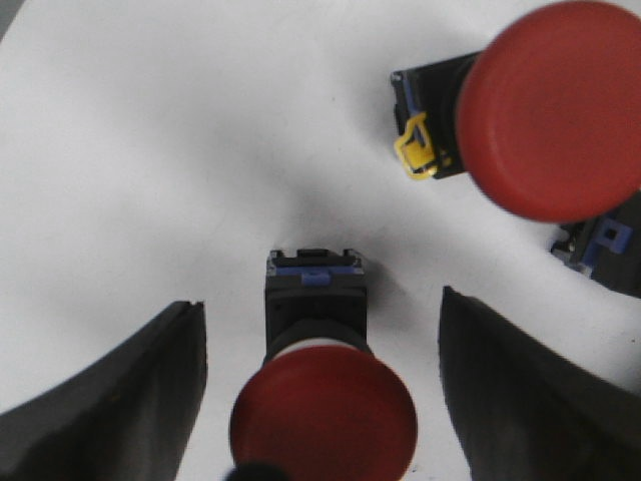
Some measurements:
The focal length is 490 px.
**Question:** From where this photo was taken, how far away is pixel (x=390, y=296)? Give it in cm. Just the number.
**Answer:** 17.5

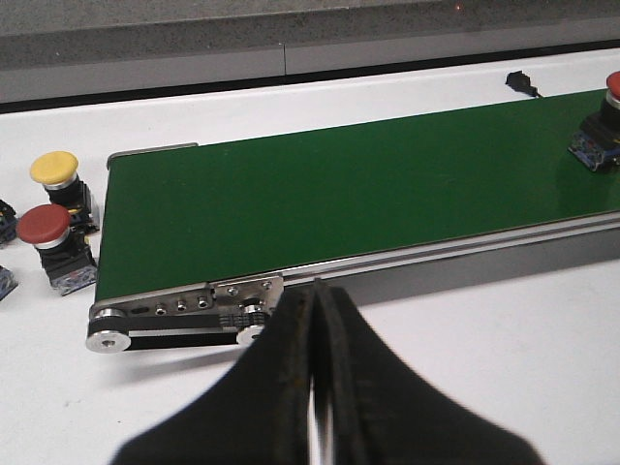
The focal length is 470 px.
**Question:** From where this photo was taken, how far away is pixel (x=360, y=134)? Give it in cm. Just the number.
**Answer:** 44.1

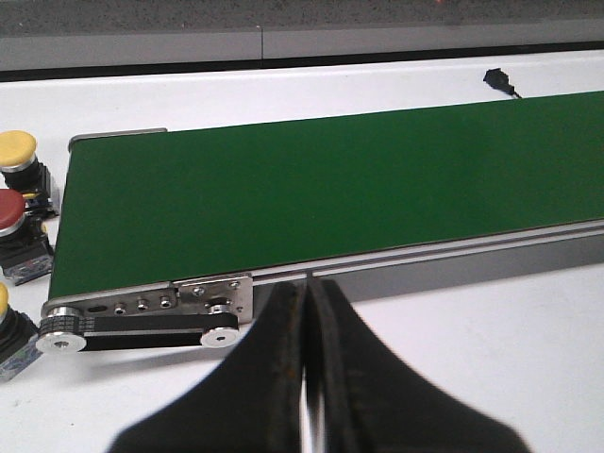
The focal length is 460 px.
**Question:** From where this photo was taken, how far away is pixel (x=504, y=343)? Give it in cm. Just the number.
**Answer:** 36.7

